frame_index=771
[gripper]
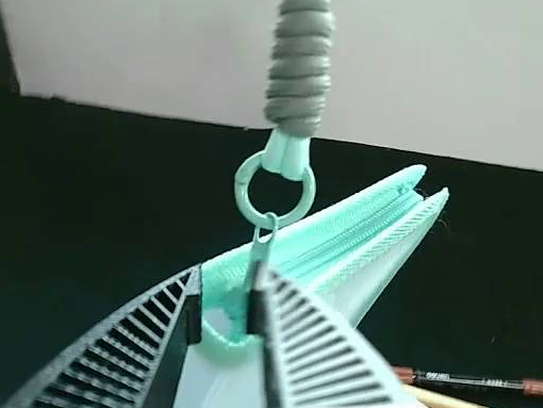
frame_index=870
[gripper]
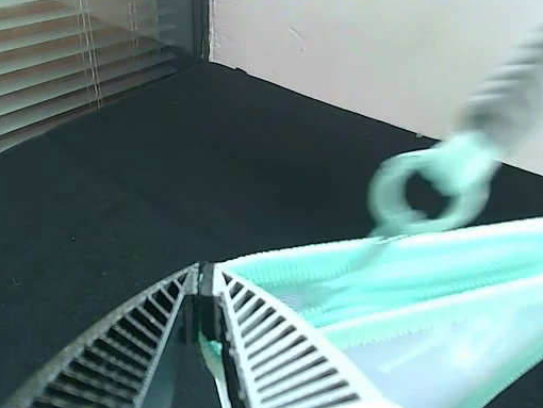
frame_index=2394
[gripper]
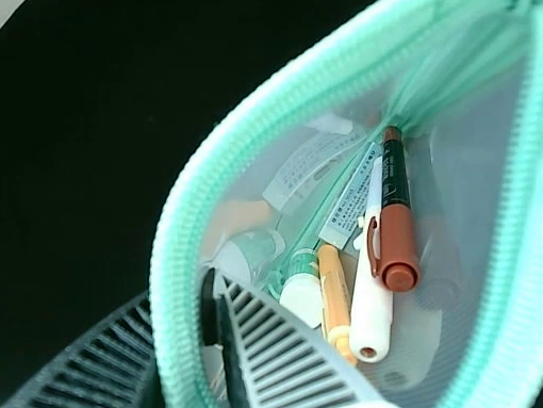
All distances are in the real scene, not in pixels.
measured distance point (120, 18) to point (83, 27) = 1 in
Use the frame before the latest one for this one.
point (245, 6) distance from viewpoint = 27 in
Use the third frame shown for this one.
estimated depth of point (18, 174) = 12 in
